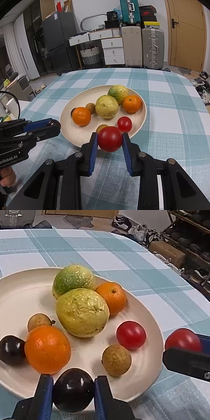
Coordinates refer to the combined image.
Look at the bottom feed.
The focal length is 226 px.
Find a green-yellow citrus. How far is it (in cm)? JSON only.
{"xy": [73, 279], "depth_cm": 24.3}
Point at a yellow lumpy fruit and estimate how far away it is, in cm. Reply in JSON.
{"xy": [82, 312], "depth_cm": 20.6}
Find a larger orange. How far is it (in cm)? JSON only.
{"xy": [48, 349], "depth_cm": 17.2}
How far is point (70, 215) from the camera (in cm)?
220.2
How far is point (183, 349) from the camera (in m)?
0.145
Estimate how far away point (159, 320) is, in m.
0.297
